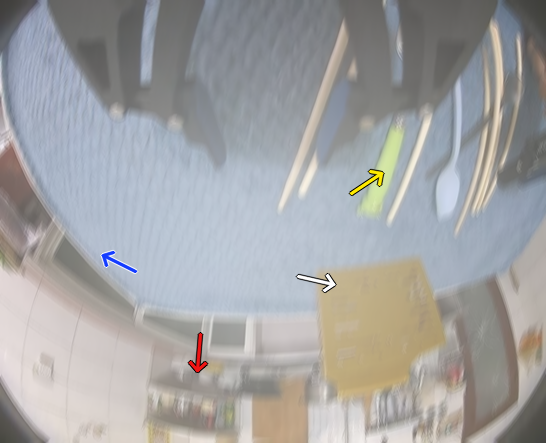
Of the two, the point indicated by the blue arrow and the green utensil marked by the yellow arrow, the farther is the point indicated by the blue arrow.
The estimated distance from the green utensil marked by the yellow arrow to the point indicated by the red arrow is 1.92 m.
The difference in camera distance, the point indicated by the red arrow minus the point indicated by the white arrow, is 1.11 m.
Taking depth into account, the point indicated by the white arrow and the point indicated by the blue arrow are 0.34 m apart.
